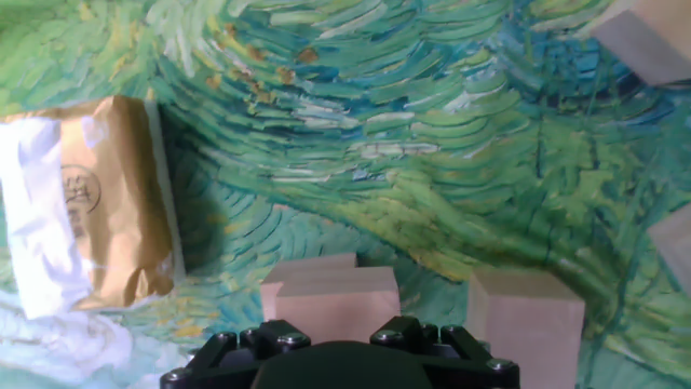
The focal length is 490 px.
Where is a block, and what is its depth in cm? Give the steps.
Position in the image: (526, 311)
Endpoints: (465, 323), (580, 334)
Span in the image = sqrt((580 - 465)^2 + (334 - 323)^2) = 116 px
Actual span ≈ 7.5 cm
Depth = focal length * actual span / span in the image = 490 * 7.5 / 116 = 31.7 cm
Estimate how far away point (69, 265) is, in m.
0.311
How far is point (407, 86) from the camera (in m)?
0.346
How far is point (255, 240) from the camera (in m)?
0.363
